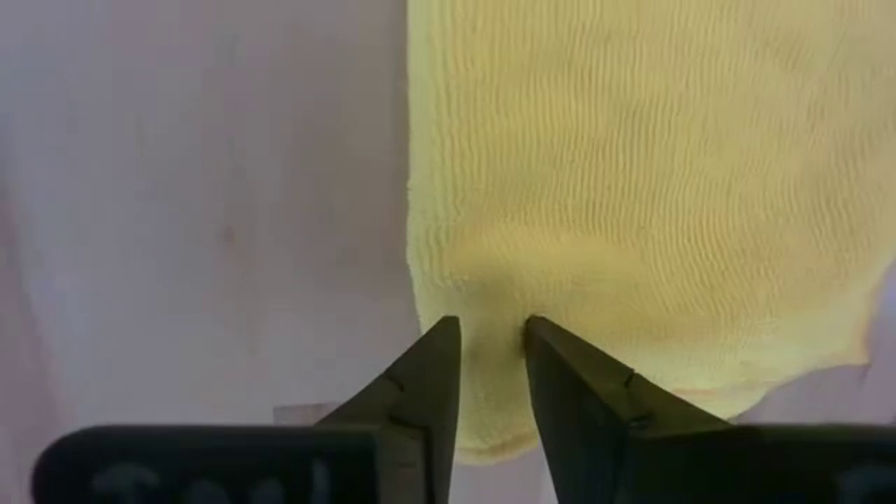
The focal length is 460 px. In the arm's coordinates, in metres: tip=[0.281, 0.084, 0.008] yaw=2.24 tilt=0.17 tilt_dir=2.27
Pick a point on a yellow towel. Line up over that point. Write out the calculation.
Yellow towel: at (490, 300)
Going straight down, the gripper lands at: (483, 312)
Error right in the picture: about 0.002 m
Error up in the picture: about 0.003 m
Picture right, in the arm's axes = (cos(yaw), sin(yaw)) = (cos(2.24), sin(2.24)) = (-0.620, 0.784)
Picture up, in the arm's axes = (-sin(yaw), cos(yaw)) = (-0.784, -0.620)
Move = error right * picture right + error up * picture up = 0.002 * (-0.620, 0.784) + 0.003 * (-0.784, -0.620) = (-0.004, 0.000) m
New position = tip + move = (0.281, 0.084) + (-0.004, 0.000) = (0.277, 0.084) m
Distance to move = sqrt((-0.004)^2 + 0.000^2) = 0.004 m
Lined up to begin with (within 0.02 m)? 0.004 < 0.02, so yes
